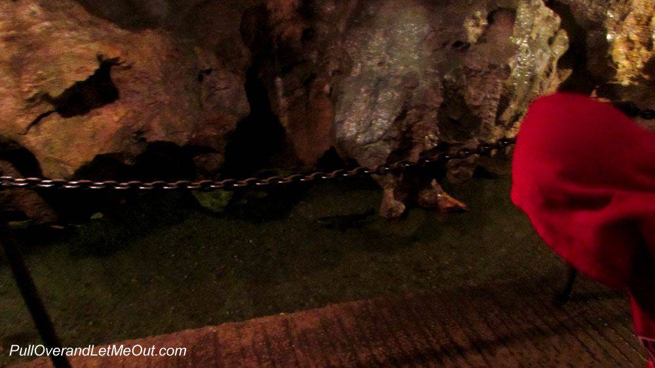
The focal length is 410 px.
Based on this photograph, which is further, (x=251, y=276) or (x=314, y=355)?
(x=251, y=276)

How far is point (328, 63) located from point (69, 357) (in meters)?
3.12

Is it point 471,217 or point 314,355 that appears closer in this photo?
point 314,355

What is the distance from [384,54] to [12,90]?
2996mm

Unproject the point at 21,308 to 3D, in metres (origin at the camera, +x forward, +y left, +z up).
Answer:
(2.96, 2.19, -0.90)

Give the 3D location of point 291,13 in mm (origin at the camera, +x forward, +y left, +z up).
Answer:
(4043, 357, 1677)

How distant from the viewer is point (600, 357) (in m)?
2.15

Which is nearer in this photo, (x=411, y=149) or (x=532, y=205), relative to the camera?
(x=532, y=205)

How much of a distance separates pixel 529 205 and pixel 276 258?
2.55 metres

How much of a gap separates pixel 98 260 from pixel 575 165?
3.46 m

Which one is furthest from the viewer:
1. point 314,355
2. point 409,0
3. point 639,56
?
point 639,56

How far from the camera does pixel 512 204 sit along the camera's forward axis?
4.05 meters

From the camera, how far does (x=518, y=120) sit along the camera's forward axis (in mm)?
4410

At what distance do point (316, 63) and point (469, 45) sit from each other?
1438 millimetres

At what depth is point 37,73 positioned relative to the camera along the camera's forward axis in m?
3.12

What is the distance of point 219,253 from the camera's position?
3449 millimetres

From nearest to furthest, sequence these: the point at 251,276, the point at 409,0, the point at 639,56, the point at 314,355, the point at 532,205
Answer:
the point at 532,205 < the point at 314,355 < the point at 251,276 < the point at 409,0 < the point at 639,56

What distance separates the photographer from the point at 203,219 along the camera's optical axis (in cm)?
380

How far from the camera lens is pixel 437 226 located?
3.75m

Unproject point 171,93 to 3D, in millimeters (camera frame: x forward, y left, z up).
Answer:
(3459, 1313, 763)

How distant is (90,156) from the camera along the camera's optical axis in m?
3.16

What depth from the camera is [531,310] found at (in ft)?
7.97

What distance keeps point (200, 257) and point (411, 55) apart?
255cm
